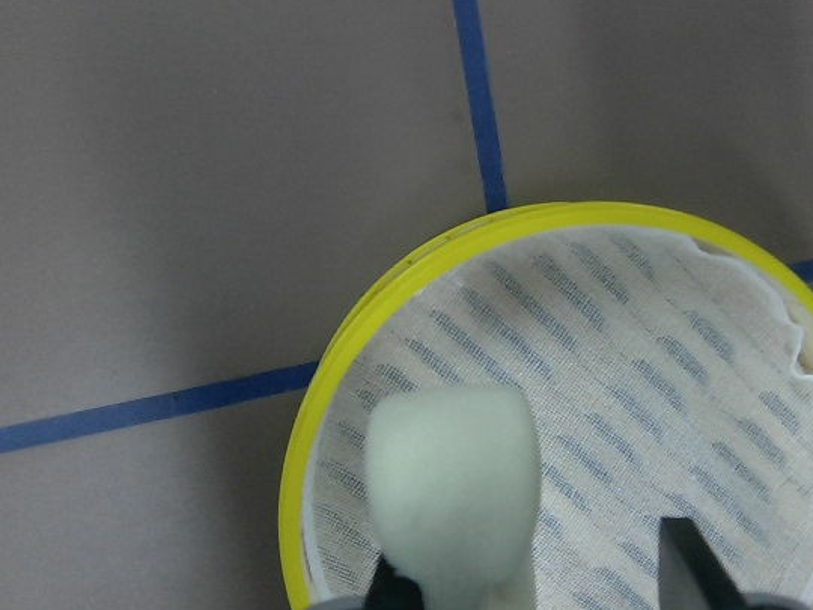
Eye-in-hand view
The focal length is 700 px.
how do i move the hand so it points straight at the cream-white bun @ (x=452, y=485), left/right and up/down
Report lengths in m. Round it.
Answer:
Left 0.02 metres / up 0.02 metres
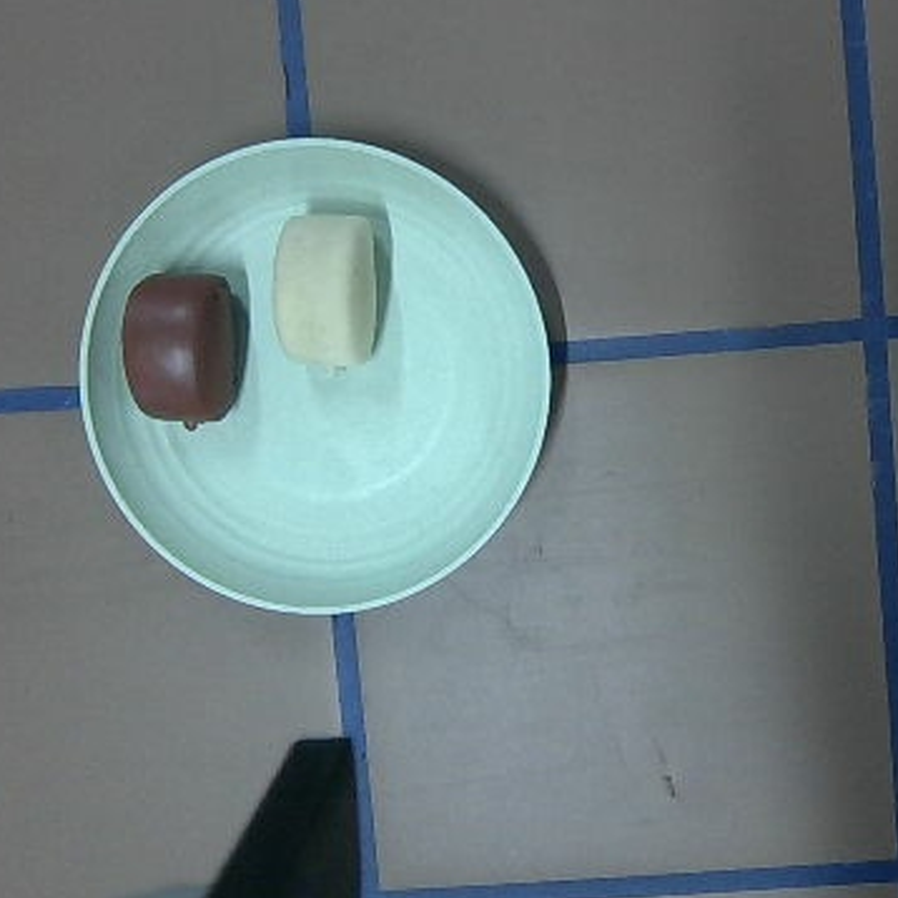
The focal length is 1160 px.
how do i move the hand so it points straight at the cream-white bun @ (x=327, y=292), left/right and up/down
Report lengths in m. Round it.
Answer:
Left 0.13 metres / up 0.05 metres
